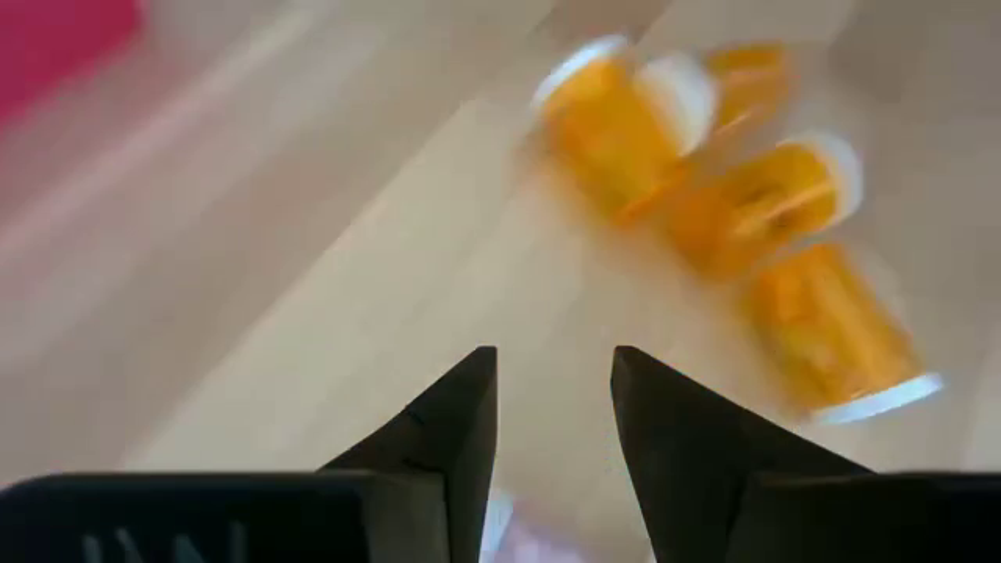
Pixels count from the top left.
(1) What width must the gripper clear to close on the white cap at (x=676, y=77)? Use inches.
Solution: 0.9
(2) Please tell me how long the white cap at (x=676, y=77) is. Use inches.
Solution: 1.5
